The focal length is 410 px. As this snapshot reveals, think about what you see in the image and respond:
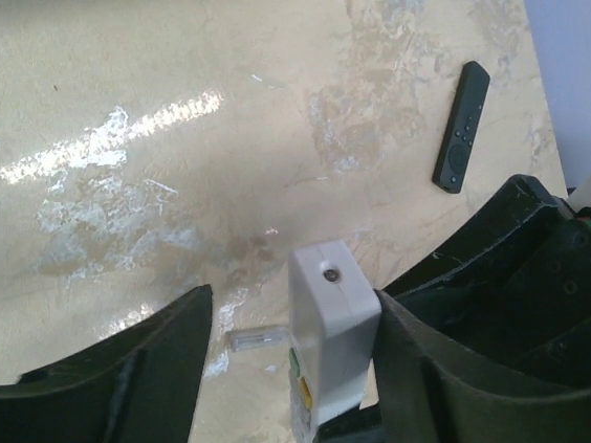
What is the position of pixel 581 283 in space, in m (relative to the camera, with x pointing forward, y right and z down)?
(0.143, 0.104, 0.022)

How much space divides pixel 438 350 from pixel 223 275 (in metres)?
0.244

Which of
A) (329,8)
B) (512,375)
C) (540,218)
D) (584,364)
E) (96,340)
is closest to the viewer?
(512,375)

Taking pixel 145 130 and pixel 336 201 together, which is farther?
pixel 336 201

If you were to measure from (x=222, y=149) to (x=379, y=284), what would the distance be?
0.658 feet

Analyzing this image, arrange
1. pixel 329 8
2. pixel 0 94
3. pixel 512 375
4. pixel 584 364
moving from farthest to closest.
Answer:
pixel 329 8 → pixel 0 94 → pixel 584 364 → pixel 512 375

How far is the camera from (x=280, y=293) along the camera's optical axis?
0.340m

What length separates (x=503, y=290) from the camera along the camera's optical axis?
0.174m

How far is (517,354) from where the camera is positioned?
0.164 metres

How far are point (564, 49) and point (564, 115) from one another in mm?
92

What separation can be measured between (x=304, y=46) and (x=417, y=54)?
0.142m

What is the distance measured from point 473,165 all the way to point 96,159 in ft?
1.302

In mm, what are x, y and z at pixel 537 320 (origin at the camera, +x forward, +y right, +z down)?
(157, 96, 40)

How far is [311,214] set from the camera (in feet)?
1.168

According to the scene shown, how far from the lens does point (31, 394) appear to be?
0.182ft

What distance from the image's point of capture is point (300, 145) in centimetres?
34.9

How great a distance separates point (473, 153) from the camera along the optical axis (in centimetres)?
47.4

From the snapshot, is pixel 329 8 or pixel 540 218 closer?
pixel 540 218

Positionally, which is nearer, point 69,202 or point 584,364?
point 584,364

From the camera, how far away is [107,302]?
0.272 metres

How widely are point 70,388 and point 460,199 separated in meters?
0.461

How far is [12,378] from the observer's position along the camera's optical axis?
0.246m

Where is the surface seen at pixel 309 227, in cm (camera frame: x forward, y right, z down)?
(35.5, 1.3, 0.6)
